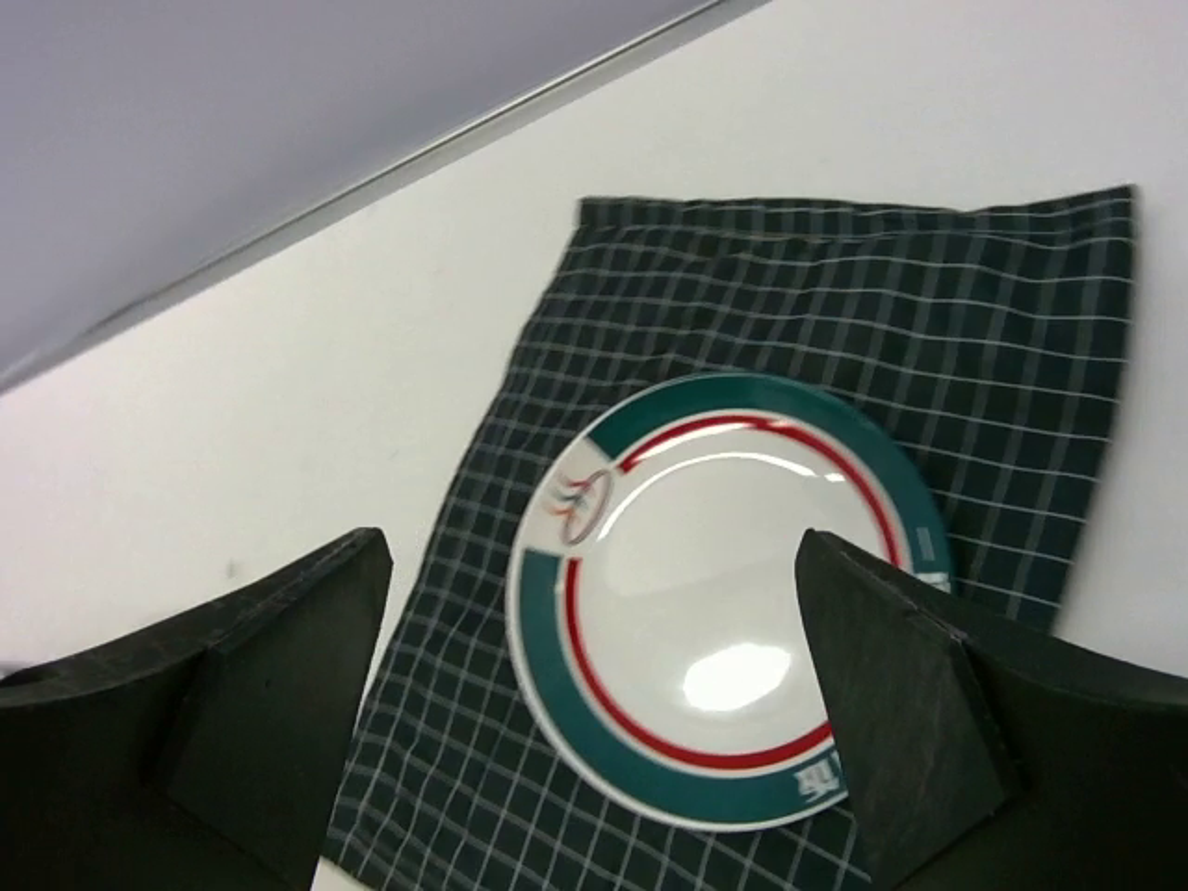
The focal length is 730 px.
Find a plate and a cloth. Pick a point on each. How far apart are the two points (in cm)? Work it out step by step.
Plate: at (734, 594), depth ≈ 33.1 cm
Cloth: at (817, 297), depth ≈ 36.4 cm
Offset in the image plane ≈ 14.9 cm
Depth offset = 36.4 - 33.1 = 3.3 cm
Total distance = √(offset in the image plane² + depth offset²) = √(14.9² + 3.3²) = 15.3 cm
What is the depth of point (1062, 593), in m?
0.276
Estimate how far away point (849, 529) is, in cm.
31.7
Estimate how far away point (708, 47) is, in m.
0.463
